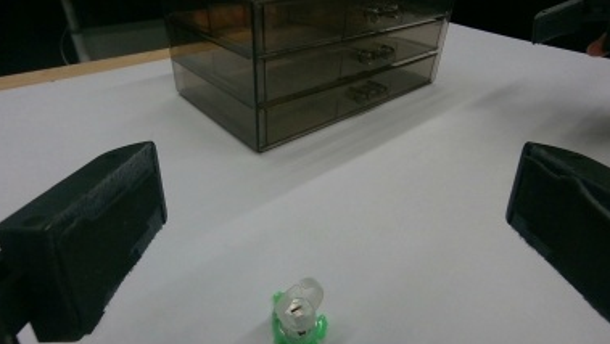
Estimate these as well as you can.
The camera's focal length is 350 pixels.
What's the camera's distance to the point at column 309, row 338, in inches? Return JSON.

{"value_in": 5.4}

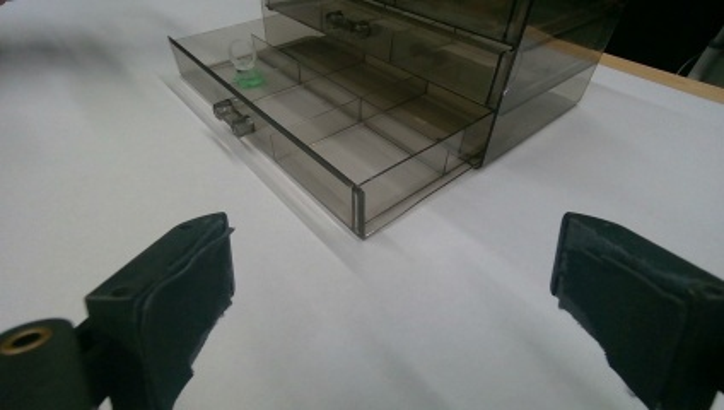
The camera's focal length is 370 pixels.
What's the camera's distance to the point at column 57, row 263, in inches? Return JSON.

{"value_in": 6.3}

